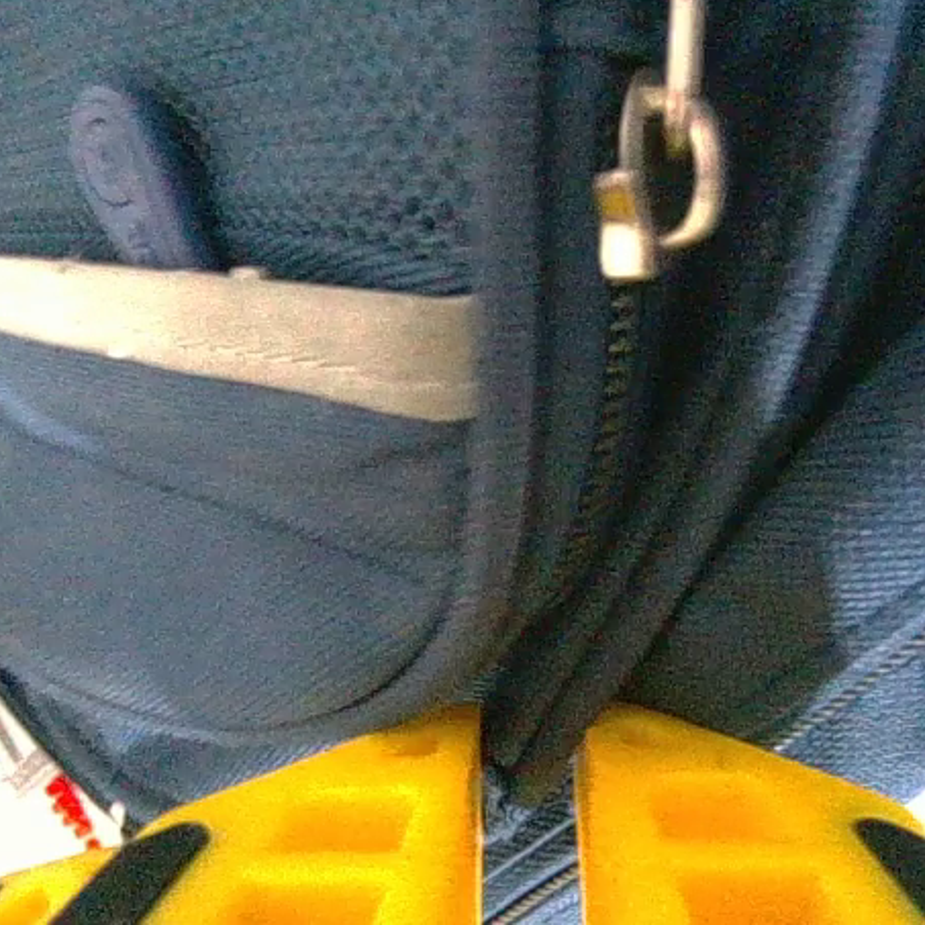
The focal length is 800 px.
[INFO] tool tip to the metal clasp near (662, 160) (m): 0.07
